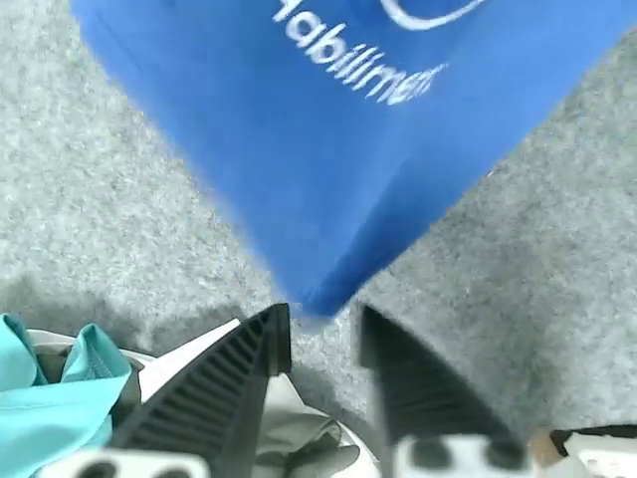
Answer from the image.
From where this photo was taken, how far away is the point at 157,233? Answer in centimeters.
26.5 centimeters.

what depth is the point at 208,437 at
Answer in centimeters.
8.4 centimeters.

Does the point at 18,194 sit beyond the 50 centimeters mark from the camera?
No.

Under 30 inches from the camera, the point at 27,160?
Yes.

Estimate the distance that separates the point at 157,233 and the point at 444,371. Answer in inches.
8.2 inches.

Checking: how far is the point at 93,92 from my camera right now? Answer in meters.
0.256 meters.

